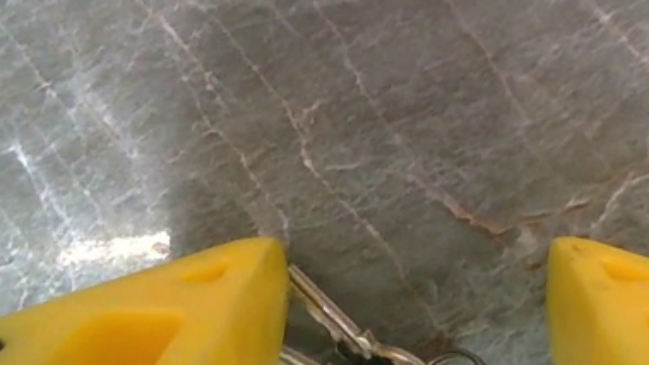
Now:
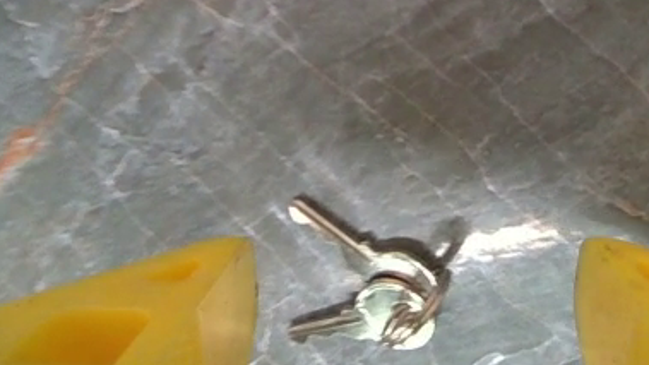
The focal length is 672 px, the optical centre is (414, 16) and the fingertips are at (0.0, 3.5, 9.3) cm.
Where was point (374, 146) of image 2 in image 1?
[174, 90]
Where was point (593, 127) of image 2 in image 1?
[440, 112]
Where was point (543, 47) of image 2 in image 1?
[408, 10]
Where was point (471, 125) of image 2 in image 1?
[302, 86]
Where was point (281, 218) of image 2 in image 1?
[23, 162]
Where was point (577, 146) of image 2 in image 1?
[418, 131]
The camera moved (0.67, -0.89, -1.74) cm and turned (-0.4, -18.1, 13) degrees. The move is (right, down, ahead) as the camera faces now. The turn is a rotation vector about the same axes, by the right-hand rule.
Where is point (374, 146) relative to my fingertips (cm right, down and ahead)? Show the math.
In image 1: (174, 90)
Lens distortion: small
With the camera's turn undone = (174, 90) rotated by (0.4, 18.1, -13) degrees = (415, 107)
Disparity in x = 415 − 374 = 41 px
Pixels from centre = 415 − 414 = 1 px
Depth = (focal length × move right − pixels from centre × move ahead) ÷ disparity = (672 × 0.67 − 1 × (-1.74)) ÷ 41 = (450.24 − (-1.74)) ÷ 41 = 451.98 ÷ 41 = 11.0 cm
Right of the camera = (x − centre x) × depth ÷ focal length = (374 − 414) × 11.0 ÷ 672 = -0.7 cm
Down from the camera = (y − centre y) × depth ÷ focal length = (146 − 16) × 11.0 ÷ 672 = 2.1 cm
From the fingertips = (right, down, depth) − fingertips = (-0.7, 2.1, 11.0) − (0.0, 3.5, 9.3) = (-0.7, -1.4, 1.7) cm
Would the fingertips close on that exact spot? no
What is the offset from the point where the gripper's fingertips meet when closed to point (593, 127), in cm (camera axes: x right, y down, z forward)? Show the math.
In image 1: (440, 112)
Lens distortion: small
With the camera's turn undone = (440, 112) rotated by (0.4, 18.1, -13) degrees = (683, 80)
Disparity in x = 683 − 593 = 90 px
Pixels from centre = 683 − 414 = 269 px
Depth = (focal length × move right − pixels from centre × move ahead) ÷ disparity = (672 × 0.67 − 269 × (-1.74)) ÷ 90 = (450.24 − (-468.06)) ÷ 90 = 918.3 ÷ 90 = 10.2 cm
Right of the camera = (x − centre x) × depth ÷ focal length = (593 − 414) × 10.2 ÷ 672 = 2.7 cm
Down from the camera = (y − centre y) × depth ÷ focal length = (127 − 16) × 10.2 ÷ 672 = 1.7 cm
From the fingertips = (right, down, depth) − fingertips = (2.7, 1.7, 10.2) − (0.0, 3.5, 9.3) = (2.7, -1.8, 0.9) cm
Would the fingertips close on that exact spot? no
